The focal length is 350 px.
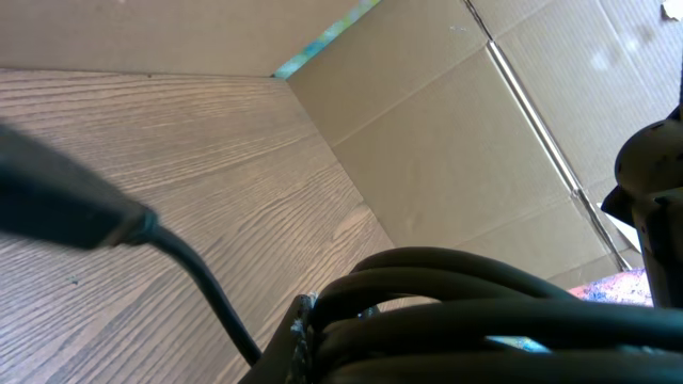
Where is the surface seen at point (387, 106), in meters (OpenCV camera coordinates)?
(0.109, -0.208, 0.837)

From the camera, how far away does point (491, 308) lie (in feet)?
0.23

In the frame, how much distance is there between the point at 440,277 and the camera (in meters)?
0.09

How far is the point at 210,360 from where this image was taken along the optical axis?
360 mm

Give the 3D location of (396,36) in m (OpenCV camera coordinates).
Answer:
(0.123, -0.355, 0.788)

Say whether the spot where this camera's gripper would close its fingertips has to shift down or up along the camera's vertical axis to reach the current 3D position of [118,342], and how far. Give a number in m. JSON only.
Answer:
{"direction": "down", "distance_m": 0.098}

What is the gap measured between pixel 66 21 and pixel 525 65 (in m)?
0.77

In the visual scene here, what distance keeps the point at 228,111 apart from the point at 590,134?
73.8 centimetres

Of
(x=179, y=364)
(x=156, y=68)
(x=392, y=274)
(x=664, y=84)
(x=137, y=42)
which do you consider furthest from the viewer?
(x=664, y=84)

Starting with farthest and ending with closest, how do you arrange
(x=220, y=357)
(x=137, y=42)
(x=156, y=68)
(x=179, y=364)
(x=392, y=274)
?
(x=156, y=68) > (x=137, y=42) > (x=220, y=357) > (x=179, y=364) > (x=392, y=274)

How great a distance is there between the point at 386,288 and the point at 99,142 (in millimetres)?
413

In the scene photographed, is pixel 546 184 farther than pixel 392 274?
Yes

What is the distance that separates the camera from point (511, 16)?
71.3cm

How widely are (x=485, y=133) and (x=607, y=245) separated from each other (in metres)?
0.38

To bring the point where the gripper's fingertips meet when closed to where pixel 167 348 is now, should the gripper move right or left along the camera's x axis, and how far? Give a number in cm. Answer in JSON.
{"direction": "left", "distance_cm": 16.8}

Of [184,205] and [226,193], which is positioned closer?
[184,205]

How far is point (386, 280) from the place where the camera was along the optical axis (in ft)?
0.29

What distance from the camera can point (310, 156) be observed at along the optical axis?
0.79 m

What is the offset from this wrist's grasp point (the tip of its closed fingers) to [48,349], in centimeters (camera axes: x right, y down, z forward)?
(-22.3, 8.6, 16.6)

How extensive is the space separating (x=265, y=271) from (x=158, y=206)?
0.17 m

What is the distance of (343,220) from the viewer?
0.76m

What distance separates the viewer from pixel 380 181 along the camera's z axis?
2.938ft

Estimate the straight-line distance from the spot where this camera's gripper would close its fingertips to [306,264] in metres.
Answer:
0.50

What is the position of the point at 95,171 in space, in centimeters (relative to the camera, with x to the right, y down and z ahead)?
(-25.9, -2.2, 36.1)

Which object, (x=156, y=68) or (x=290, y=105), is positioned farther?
(x=290, y=105)

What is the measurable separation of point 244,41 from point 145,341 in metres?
0.49

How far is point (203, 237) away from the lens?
433 mm
